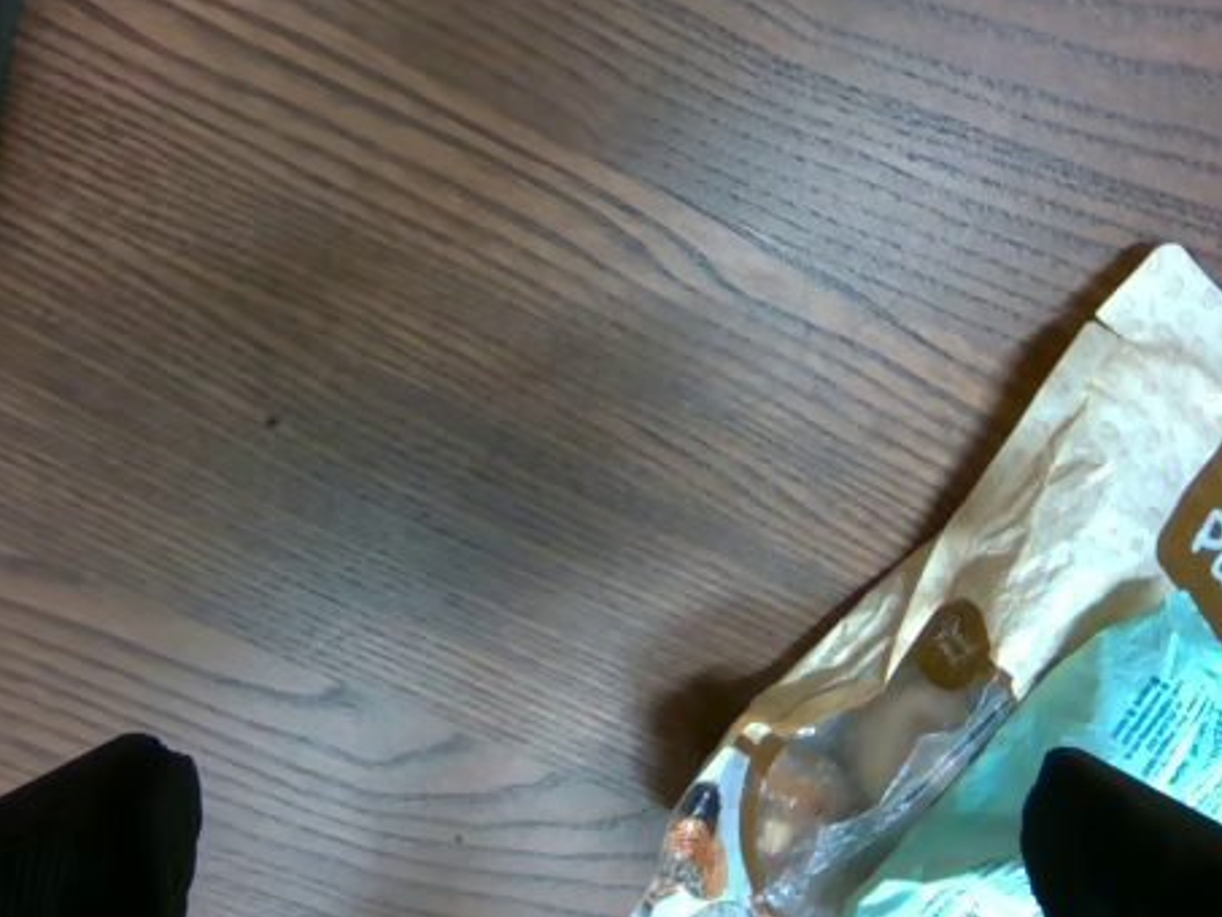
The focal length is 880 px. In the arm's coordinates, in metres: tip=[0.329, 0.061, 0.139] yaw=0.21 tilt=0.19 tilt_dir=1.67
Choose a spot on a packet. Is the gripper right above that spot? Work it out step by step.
Packet: pixel (1177, 478)
Going straight down, the gripper lands at: (586, 459)
Error right in the picture ≈ 0.149 m
Error up in the picture ≈ 0.001 m
Picture right, in the arm's axes = (cos(yaw), sin(yaw)) = (cos(0.21), sin(0.21)) = (0.978, 0.208)
Picture up, in the arm's axes = (-sin(yaw), cos(yaw)) = (-0.208, 0.978)
Move = error right × picture right + error up × picture up = 0.149 × (0.978, 0.208) + 0.001 × (-0.208, 0.978) = (0.146, 0.032) m
Target = tip + move = (0.329, 0.061) + (0.146, 0.032) = (0.475, 0.093) m
Length of the move = √(0.146² + 0.032²) = 0.149 m
Lined up (within 0.02 m)? 0.149 ≥ 0.02, so no
